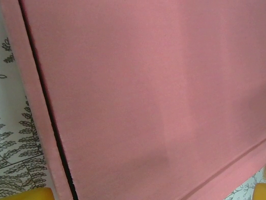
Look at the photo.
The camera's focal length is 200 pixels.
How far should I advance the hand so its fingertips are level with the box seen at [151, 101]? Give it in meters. The along-axis distance from the fingertips to the box seen at [151, 101] works out to 0.024 m.
